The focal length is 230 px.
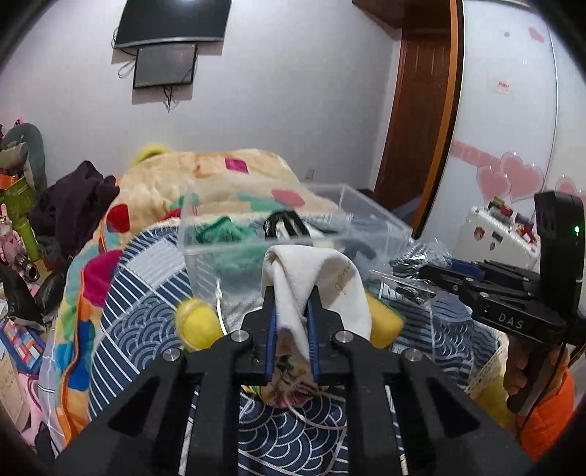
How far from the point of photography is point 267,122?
1527mm

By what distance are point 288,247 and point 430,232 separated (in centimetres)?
146.2

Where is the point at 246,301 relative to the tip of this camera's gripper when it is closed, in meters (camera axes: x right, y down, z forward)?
(-0.048, 0.031, 0.090)

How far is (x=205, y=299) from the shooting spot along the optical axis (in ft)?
0.66

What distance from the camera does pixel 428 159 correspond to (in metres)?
1.70

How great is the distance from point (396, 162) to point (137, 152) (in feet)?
7.45

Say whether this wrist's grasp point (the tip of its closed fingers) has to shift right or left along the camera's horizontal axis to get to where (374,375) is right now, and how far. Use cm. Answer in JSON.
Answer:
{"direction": "right", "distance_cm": 2.5}

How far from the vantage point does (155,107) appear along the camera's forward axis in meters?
1.06

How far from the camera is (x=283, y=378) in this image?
13.8 centimetres

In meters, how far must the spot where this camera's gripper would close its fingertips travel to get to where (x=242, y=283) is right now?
0.09

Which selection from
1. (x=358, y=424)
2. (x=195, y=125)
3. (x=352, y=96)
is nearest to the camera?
(x=358, y=424)

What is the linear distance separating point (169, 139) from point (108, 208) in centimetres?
96.4

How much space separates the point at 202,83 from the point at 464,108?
164.0 centimetres

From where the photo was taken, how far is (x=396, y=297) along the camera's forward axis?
0.25 metres

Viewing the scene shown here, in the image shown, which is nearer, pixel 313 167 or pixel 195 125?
pixel 195 125

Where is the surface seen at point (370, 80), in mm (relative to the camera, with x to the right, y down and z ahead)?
(744, -1513, 1702)

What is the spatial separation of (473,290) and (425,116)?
2.16m

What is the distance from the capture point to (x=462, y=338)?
191 mm

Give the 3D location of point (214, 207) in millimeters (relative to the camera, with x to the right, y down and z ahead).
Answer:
(-166, -62, 451)

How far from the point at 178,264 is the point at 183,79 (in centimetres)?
136.4

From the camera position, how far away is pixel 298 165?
1.87 m

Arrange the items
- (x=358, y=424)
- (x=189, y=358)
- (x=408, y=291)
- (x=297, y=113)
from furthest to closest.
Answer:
(x=297, y=113), (x=408, y=291), (x=189, y=358), (x=358, y=424)

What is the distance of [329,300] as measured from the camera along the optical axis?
0.12 meters

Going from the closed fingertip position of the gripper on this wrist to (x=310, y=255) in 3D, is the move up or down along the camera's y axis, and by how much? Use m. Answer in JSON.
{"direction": "up", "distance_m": 0.024}

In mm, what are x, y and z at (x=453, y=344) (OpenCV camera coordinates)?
(182, 122, 186)

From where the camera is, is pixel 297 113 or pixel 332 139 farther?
pixel 332 139

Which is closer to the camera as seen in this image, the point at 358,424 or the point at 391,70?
the point at 358,424
